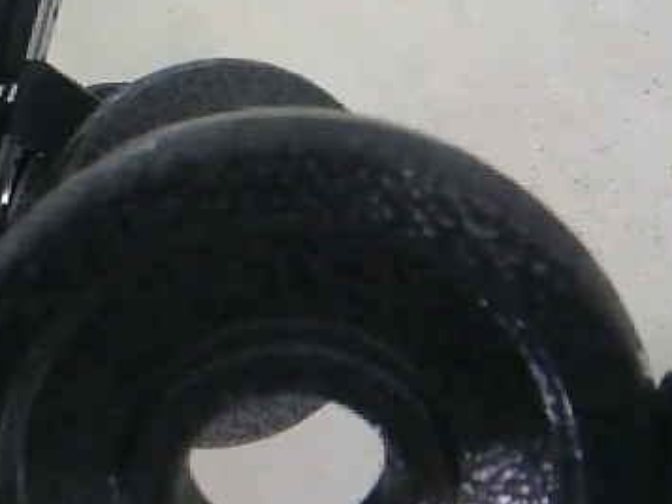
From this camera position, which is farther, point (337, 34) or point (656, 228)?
point (337, 34)

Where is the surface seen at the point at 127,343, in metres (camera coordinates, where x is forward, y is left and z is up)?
(0.096, 0.022, -0.009)

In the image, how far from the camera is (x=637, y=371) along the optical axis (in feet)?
0.335

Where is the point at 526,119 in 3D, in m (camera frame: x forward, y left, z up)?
(0.341, -0.070, 0.049)

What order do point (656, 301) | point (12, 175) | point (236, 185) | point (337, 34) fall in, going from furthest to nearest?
point (337, 34), point (656, 301), point (12, 175), point (236, 185)

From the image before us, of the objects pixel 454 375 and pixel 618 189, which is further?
pixel 618 189

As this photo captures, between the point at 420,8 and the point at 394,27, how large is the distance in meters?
0.014

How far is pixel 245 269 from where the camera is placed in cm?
9.5

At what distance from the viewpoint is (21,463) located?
98 millimetres

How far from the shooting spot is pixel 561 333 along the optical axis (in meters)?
0.099

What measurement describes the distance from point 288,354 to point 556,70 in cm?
26.8

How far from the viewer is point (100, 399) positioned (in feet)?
0.319

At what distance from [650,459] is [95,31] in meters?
0.487

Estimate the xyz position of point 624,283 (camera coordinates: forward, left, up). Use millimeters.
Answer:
(302, -91, -10)

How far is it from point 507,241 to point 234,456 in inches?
1.38

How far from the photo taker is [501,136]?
1.133 ft

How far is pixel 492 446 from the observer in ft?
0.333

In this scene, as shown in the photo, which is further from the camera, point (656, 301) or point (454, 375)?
point (656, 301)

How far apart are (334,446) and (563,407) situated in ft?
0.082

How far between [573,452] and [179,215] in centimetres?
4.9

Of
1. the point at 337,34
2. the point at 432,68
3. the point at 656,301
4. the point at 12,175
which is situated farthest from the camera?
the point at 337,34

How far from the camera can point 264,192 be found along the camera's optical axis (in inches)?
3.65

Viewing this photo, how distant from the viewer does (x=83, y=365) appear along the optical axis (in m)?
0.096
